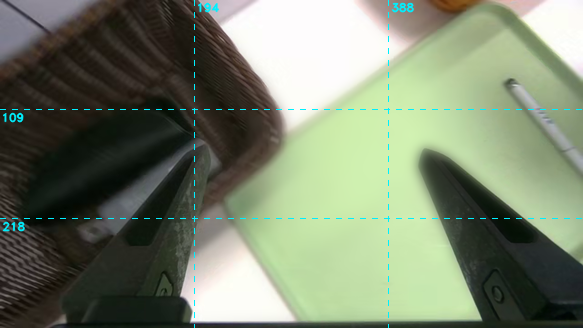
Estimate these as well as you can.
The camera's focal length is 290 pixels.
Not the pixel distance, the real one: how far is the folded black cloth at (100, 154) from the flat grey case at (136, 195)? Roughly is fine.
5 centimetres
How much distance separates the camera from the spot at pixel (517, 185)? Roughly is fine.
30 centimetres
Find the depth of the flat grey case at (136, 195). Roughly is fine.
30 centimetres
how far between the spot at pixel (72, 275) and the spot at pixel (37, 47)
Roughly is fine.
21 centimetres
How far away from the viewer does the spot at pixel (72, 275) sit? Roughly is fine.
29 centimetres
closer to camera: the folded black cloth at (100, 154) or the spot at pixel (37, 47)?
The spot at pixel (37, 47)
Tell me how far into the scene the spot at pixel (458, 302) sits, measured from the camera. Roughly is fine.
29 centimetres
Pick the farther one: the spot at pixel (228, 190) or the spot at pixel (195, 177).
The spot at pixel (228, 190)
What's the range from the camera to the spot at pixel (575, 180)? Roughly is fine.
30 centimetres
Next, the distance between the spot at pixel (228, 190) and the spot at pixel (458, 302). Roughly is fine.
25 centimetres
